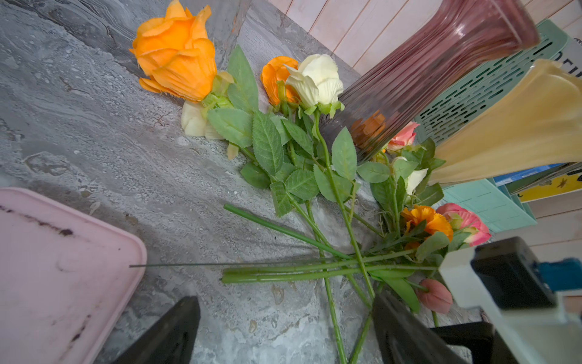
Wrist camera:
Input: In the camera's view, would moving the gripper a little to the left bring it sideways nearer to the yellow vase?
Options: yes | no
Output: no
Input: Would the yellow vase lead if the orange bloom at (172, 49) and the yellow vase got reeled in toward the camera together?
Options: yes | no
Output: no
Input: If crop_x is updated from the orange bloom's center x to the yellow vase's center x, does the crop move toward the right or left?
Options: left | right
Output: right
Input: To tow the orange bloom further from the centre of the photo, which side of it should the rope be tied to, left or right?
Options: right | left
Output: left
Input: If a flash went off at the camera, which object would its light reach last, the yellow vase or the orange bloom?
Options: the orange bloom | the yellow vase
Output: the yellow vase
